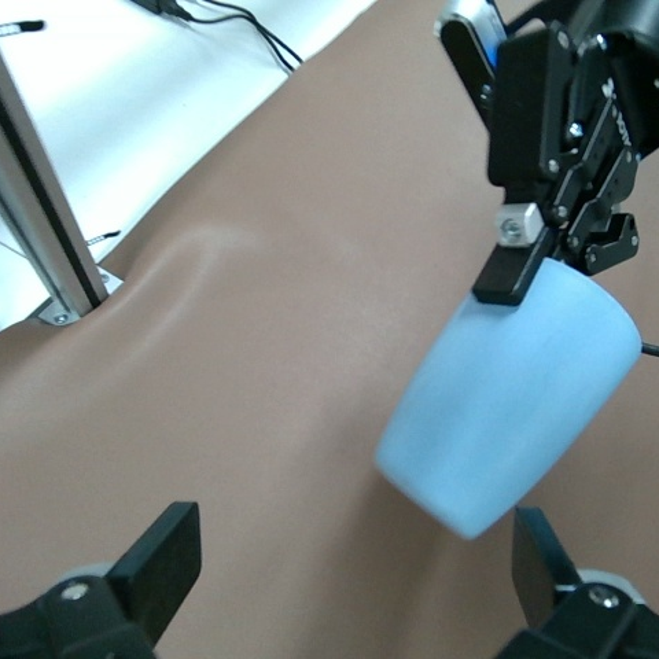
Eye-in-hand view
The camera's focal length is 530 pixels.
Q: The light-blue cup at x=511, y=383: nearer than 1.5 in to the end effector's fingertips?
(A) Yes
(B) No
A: B
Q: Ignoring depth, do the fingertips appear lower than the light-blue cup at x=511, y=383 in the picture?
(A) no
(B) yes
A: B
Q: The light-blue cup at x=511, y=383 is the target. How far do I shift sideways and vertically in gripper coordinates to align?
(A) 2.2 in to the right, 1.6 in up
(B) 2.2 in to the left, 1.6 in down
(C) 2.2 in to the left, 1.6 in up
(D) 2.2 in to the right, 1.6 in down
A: A
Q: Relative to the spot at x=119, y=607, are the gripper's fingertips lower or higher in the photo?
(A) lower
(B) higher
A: B
